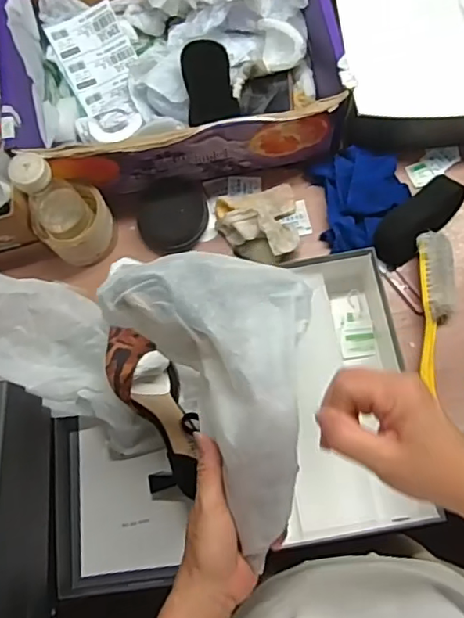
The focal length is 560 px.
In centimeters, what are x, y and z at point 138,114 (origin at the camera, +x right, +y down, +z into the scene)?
(-12.3, -26.0, 73.7)

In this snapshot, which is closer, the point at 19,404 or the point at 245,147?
the point at 19,404

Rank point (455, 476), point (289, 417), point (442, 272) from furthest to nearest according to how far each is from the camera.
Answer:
point (442, 272) → point (289, 417) → point (455, 476)

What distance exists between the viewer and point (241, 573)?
1.472ft

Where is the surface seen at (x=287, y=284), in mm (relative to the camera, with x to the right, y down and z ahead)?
(46, -21, 456)

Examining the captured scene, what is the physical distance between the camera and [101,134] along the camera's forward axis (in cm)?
71.0

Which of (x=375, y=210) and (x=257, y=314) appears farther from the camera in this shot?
(x=375, y=210)

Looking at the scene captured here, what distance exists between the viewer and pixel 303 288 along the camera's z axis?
0.455 meters

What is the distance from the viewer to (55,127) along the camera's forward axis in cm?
71.2

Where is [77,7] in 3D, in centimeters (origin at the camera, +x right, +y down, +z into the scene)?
(-21.9, -43.1, 78.4)

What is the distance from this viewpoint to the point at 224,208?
0.737 m

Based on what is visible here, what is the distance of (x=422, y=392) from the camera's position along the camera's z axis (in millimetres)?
360

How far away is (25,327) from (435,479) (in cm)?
48.1

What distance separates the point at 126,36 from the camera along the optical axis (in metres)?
0.781

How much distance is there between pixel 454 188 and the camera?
68.4cm

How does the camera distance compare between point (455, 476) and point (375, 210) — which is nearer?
point (455, 476)

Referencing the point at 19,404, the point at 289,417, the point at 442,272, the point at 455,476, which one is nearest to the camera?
the point at 455,476

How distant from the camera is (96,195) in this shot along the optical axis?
686 mm

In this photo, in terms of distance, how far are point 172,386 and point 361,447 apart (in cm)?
35.9

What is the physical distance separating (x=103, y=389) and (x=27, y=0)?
51.0 centimetres

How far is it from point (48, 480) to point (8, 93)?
444 millimetres

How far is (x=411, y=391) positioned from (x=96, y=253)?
0.477m

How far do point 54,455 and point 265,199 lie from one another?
16.03 inches
